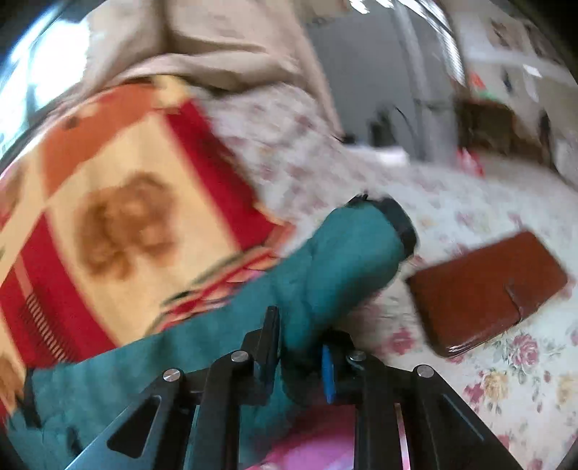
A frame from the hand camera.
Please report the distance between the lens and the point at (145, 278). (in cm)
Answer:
24.5 centimeters
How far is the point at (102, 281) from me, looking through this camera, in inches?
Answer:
8.7 inches
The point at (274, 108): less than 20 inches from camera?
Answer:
yes
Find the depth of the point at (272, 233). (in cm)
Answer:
27.8 centimeters
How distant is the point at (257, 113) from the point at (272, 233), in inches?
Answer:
10.0 inches
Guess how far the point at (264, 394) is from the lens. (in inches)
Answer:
2.7 inches
